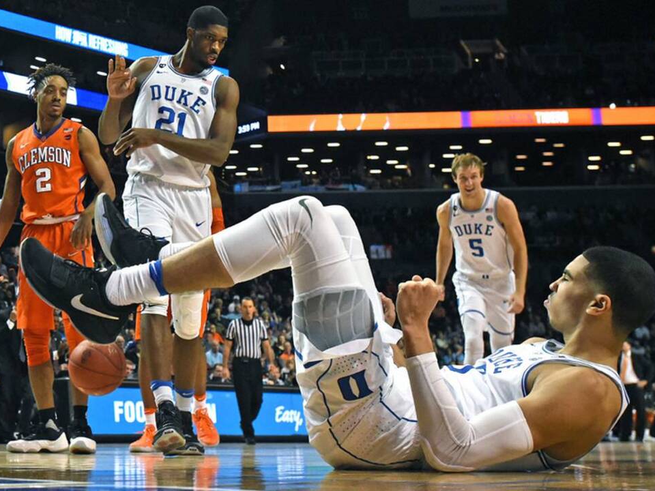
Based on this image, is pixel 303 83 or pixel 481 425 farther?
pixel 303 83

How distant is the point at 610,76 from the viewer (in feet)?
112

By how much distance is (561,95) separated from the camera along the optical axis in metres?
32.2

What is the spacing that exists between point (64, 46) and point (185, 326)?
25.8 meters

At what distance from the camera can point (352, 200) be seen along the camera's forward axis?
33614mm

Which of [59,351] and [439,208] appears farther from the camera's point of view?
[59,351]

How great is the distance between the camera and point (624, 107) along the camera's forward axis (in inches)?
1245

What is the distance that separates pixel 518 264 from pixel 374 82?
26.7 metres

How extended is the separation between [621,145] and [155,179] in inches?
1271

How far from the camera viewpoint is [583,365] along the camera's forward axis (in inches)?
112

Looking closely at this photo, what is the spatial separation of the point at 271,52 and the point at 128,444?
28460mm

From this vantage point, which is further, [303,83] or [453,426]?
[303,83]

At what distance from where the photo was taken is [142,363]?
206 inches

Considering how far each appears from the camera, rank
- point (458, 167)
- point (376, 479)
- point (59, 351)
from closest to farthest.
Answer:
point (376, 479) < point (458, 167) < point (59, 351)

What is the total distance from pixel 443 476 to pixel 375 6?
115 ft

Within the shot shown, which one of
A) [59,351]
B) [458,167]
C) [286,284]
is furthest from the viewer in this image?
[286,284]

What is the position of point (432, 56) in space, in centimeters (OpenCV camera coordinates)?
(404, -723, 3538)

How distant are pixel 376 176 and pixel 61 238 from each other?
30.1 meters

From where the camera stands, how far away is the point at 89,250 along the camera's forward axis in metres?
5.64

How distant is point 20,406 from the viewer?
34.6 ft

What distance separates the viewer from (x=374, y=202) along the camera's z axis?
112ft

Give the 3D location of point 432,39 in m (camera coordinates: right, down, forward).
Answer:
(4.07, -8.01, 35.95)

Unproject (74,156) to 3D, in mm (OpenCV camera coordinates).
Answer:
(-1599, -563, 5806)
